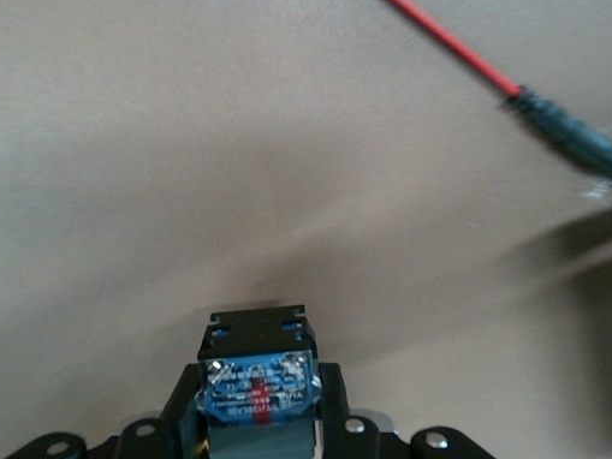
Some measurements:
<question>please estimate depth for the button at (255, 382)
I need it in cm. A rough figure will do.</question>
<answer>14 centimeters.</answer>
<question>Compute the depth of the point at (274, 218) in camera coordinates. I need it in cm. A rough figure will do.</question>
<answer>17 centimeters.</answer>
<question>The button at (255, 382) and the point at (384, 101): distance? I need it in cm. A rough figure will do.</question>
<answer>10 centimeters.</answer>
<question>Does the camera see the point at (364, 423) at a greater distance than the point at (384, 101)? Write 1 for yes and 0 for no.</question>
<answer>0</answer>
